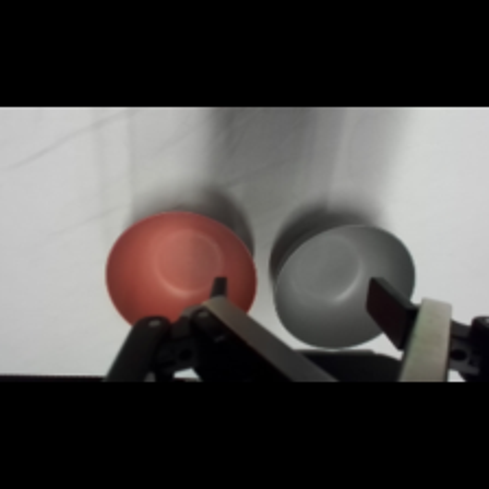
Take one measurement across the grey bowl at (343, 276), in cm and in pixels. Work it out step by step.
Physical span ≈ 17.7 cm
Edges: (276, 287), (413, 287)
Span in the image = 413 - 276 = 137 px
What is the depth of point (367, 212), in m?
0.355
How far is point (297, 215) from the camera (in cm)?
35.0
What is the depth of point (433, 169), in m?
0.340
